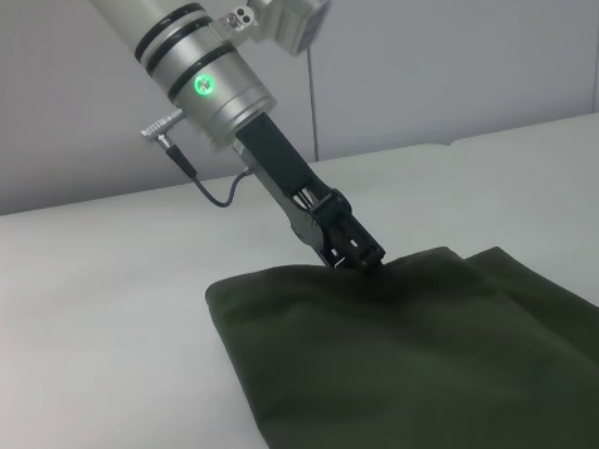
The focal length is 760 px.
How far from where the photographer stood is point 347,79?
890 mm

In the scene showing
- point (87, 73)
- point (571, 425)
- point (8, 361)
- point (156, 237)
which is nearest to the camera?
point (571, 425)

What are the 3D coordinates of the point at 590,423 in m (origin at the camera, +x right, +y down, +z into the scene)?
(0.162, 0.111, 0.421)

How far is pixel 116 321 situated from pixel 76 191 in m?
0.32

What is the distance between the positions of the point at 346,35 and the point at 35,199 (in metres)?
0.39

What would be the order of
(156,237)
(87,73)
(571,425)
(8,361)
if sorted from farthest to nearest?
(87,73) → (156,237) → (8,361) → (571,425)

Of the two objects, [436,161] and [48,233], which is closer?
[48,233]

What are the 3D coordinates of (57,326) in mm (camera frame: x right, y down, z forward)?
(-180, 76, 583)

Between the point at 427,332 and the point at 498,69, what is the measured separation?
0.52 m

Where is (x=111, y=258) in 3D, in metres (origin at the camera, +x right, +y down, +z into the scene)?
(-0.167, 0.030, 0.692)

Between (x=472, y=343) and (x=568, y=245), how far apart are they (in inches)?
7.28

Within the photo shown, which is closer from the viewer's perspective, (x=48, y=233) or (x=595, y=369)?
(x=595, y=369)

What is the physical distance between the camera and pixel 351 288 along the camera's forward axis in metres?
0.57

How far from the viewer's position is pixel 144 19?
0.51 m

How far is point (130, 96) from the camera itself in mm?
837

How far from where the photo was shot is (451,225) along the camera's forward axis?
692mm

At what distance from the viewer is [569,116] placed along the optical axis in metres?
0.99

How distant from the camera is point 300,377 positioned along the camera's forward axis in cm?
47.8

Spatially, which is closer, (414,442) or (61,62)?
(414,442)

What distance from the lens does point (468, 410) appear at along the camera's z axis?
1.447 feet

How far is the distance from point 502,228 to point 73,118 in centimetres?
46.4

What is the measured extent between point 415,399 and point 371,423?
0.113 feet

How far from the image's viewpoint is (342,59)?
0.88 m
